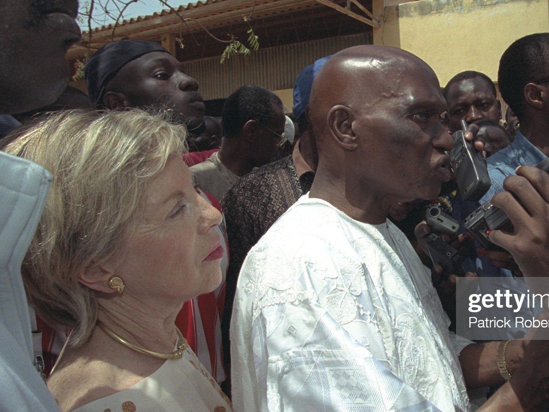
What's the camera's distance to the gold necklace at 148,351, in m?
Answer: 0.897
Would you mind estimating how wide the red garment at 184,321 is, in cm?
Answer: 42.0
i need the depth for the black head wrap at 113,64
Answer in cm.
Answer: 173.2
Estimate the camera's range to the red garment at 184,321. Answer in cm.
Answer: 125.9
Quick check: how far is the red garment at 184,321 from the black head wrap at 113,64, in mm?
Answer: 767
